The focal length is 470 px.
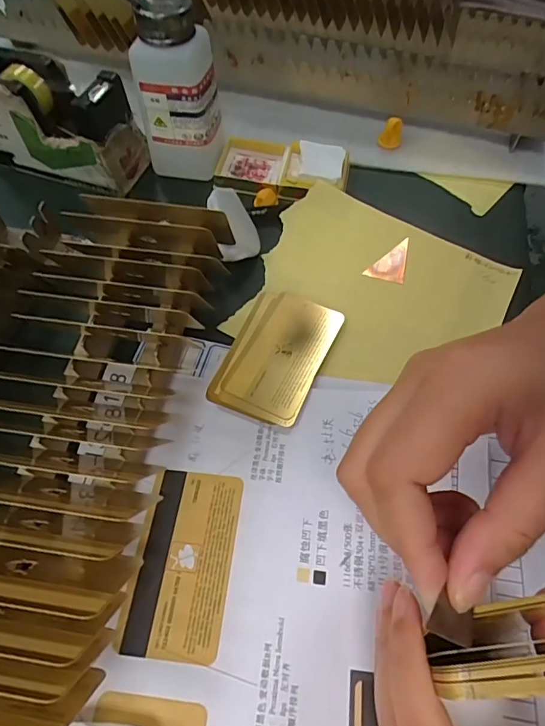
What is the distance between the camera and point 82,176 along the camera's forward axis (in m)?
0.377

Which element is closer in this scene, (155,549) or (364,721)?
(364,721)

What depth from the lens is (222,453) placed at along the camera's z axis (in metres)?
0.277

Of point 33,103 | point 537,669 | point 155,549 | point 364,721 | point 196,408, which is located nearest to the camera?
point 537,669

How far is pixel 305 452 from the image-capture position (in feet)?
0.911

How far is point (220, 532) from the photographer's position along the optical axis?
25.5 centimetres

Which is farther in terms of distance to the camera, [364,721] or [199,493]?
[199,493]

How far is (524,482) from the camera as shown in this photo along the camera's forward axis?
0.150 m

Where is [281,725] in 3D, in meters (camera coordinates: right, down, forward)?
(0.004, 0.158, 0.215)

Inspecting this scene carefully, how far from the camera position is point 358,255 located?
353 mm

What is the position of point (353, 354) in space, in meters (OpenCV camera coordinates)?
(0.053, -0.006, 0.309)

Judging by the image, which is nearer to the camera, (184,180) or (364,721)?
(364,721)

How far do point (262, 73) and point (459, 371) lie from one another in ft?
1.244

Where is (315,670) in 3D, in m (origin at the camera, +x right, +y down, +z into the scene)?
(0.020, 0.142, 0.226)

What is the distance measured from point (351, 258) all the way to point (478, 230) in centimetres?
11.2

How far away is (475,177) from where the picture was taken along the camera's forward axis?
1.278 ft

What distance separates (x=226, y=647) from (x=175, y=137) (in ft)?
1.105

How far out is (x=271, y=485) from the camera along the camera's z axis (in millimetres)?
267

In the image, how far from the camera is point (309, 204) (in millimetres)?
366

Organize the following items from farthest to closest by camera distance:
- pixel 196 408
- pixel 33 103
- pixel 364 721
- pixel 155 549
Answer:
pixel 33 103
pixel 196 408
pixel 155 549
pixel 364 721

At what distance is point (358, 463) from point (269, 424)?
0.401 ft

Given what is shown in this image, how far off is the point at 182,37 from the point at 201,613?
350 mm

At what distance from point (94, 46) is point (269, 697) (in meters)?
0.509
